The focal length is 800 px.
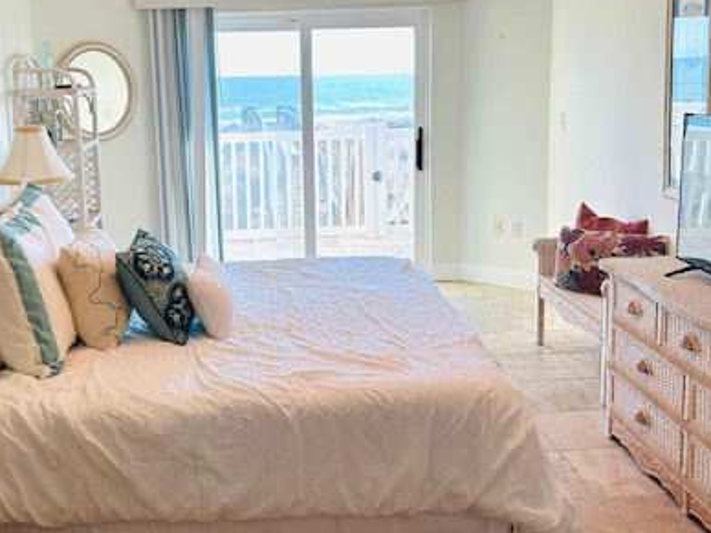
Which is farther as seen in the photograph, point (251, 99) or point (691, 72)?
point (251, 99)

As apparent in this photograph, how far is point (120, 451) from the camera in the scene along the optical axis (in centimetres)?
214

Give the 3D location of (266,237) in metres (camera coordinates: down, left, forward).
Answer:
(-0.22, 0.65, 5.81)

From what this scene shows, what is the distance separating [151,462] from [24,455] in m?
0.33

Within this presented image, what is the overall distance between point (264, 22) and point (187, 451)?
3.94 m

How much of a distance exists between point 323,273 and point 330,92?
7.96 feet

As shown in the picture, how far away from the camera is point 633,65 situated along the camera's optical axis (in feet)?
13.9

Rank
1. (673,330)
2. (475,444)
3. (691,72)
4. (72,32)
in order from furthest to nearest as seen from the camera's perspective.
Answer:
(72,32) > (691,72) > (673,330) > (475,444)

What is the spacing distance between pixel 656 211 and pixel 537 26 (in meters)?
1.80

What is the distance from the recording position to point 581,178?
4.95m

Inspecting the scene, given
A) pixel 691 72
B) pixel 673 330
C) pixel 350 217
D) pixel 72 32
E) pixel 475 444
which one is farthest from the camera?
pixel 350 217

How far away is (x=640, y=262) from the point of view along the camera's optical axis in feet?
10.7

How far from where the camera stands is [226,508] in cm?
220

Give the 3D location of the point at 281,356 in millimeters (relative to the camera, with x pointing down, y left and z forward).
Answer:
(279, 234, 2522)

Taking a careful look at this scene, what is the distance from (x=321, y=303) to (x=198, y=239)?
8.38 ft

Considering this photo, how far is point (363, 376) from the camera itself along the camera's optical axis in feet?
7.70

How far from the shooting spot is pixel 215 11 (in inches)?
207

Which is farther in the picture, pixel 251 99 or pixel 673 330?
pixel 251 99

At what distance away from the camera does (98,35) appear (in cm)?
504

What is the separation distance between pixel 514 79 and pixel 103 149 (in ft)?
9.18

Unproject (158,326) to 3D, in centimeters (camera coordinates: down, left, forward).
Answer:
(20, 67, 270)

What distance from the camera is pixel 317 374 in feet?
7.74
